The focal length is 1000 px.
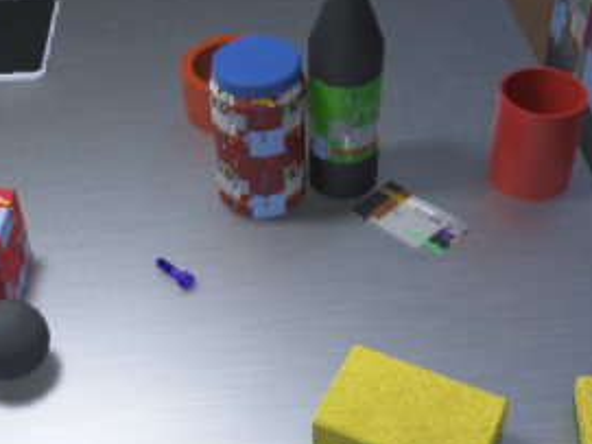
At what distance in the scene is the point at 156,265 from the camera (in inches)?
31.18

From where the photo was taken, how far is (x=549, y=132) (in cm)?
79.4

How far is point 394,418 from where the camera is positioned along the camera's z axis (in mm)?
638

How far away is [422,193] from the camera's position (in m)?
0.852

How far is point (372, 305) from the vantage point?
75.9cm

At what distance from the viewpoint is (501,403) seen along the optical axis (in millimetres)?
645
